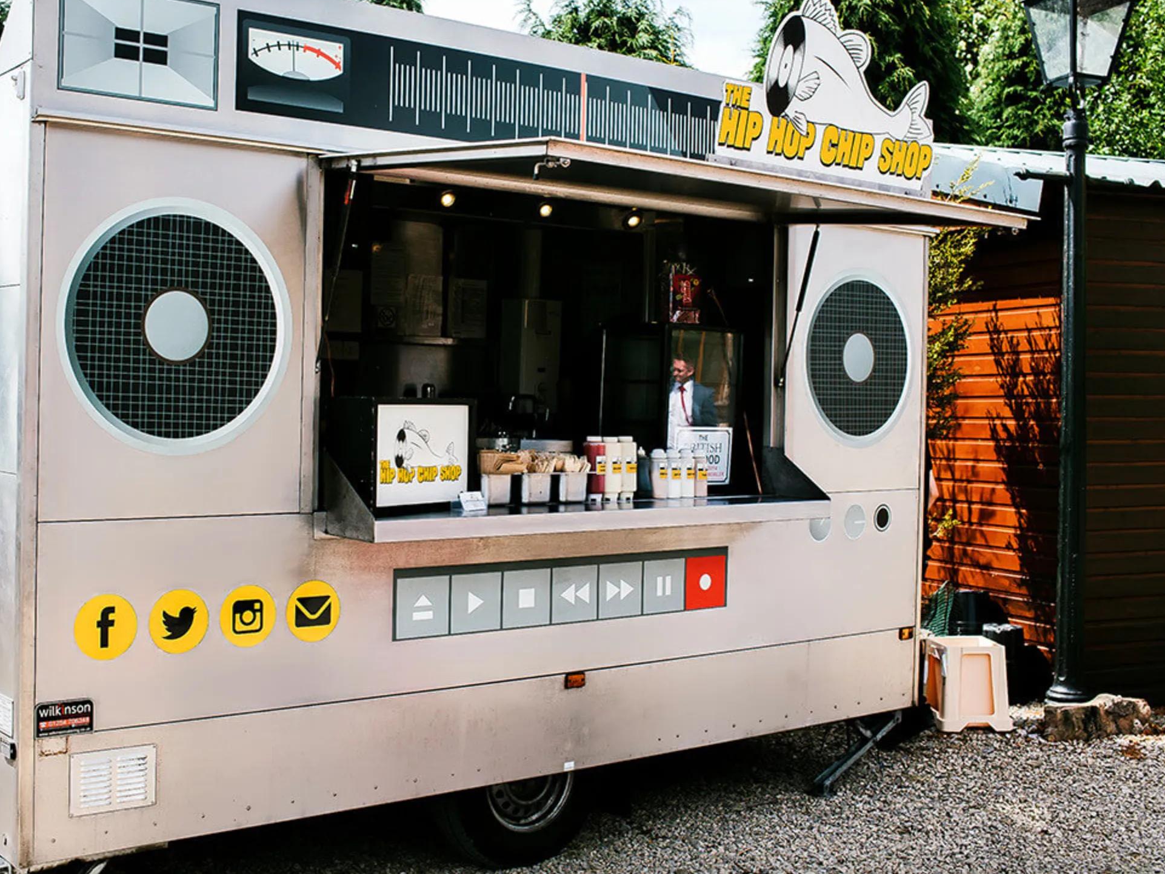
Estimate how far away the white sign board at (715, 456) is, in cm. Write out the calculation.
Edge pixels: (709, 426), (709, 485)
Actual span ~ 23.2 cm
Span in pixels = 485 - 426 = 59 px
Focal length ~ 1300 px
Distance from the camera = focal length * actual span / span in pixels = 1300 * 23.2 / 59 = 511.2 cm
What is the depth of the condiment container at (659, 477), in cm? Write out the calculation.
Edge pixels: (659, 448), (659, 499)
Actual span ~ 19.1 cm
Span in pixels = 499 - 448 = 51 px
Distance from the camera = focal length * actual span / span in pixels = 1300 * 19.1 / 51 = 486.9 cm
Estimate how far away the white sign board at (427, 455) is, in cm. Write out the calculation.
Edge pixels: (421, 402), (421, 505)
Actual span ~ 32.2 cm
Span in pixels = 505 - 402 = 103 px
Distance from the camera = focal length * actual span / span in pixels = 1300 * 32.2 / 103 = 406.4 cm
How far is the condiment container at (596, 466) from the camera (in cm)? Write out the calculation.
Edge pixels: (594, 436), (594, 494)
Actual span ~ 20.7 cm
Span in pixels = 494 - 436 = 58 px
Distance from the camera = focal length * actual span / span in pixels = 1300 * 20.7 / 58 = 464.0 cm
